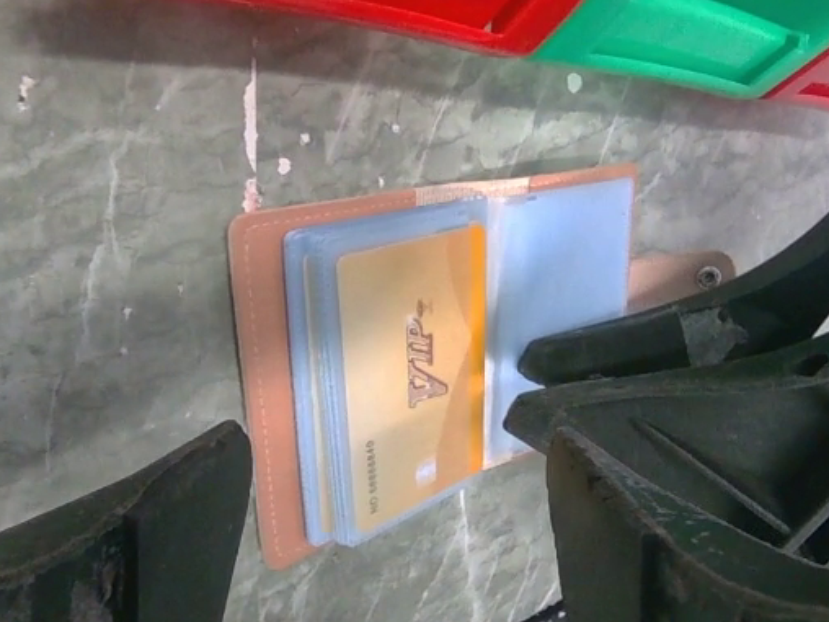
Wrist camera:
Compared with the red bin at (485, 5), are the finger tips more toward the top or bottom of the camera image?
Bottom
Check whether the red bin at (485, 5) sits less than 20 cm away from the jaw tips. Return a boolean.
True
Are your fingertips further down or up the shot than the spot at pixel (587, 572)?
Up
